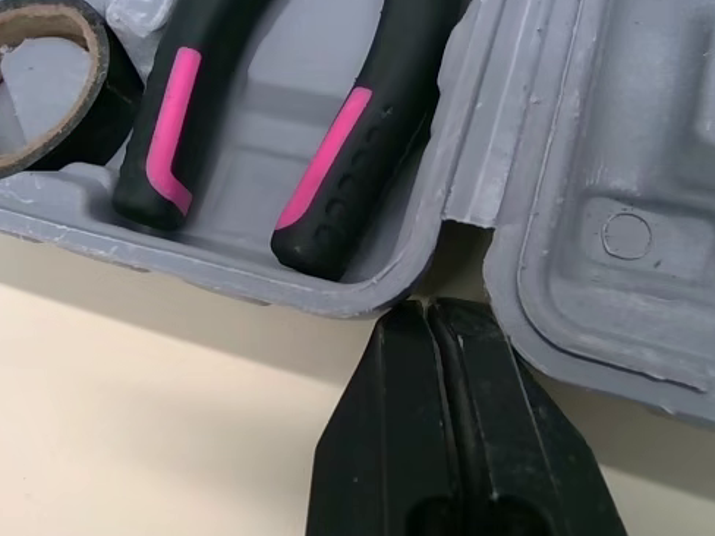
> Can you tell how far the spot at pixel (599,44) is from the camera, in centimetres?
9.1
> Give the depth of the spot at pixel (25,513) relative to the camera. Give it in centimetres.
11.5
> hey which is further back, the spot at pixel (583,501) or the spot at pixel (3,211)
spot at pixel (3,211)
